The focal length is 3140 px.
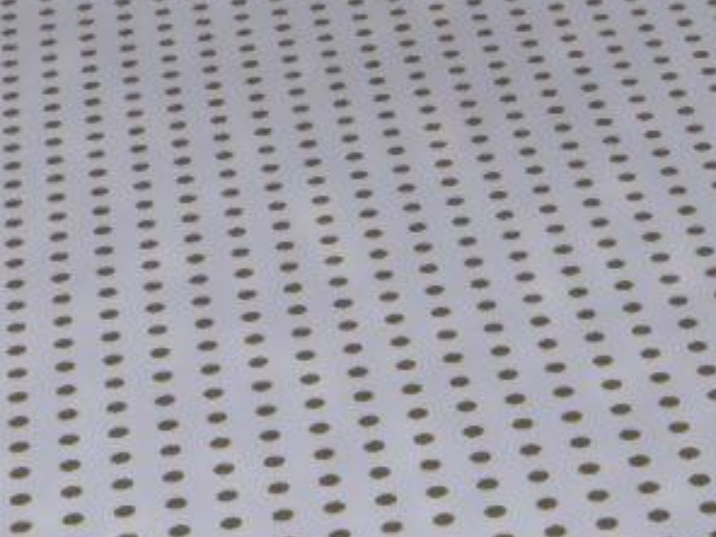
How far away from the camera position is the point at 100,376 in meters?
1.035

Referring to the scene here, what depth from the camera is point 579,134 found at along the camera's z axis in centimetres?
115.5

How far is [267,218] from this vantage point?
1121mm

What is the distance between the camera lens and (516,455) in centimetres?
96.5

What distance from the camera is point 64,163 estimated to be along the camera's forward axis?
3.860 feet

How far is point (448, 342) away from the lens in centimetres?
103.0
